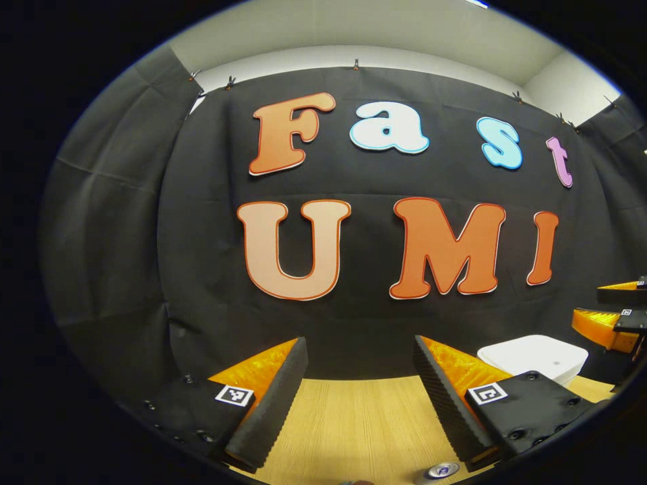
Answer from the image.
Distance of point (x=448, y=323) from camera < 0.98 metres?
Yes.
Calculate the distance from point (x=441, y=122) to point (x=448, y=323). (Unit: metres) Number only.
0.739
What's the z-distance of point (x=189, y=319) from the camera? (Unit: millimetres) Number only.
508
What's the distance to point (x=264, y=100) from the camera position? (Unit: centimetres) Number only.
63.8
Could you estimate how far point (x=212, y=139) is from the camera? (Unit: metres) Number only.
0.626
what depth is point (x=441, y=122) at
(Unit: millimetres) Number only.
538
